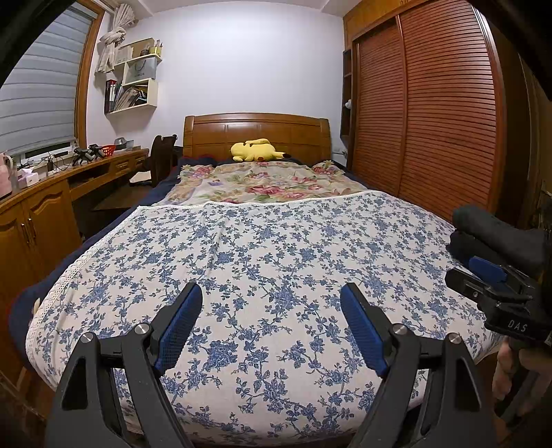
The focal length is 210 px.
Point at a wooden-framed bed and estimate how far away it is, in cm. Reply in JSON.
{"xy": [255, 131], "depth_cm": 177.5}
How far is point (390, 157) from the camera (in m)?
1.166
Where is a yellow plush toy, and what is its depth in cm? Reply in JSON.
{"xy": [255, 152], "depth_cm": 168.7}
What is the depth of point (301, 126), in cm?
182.9
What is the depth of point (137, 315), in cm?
31.7
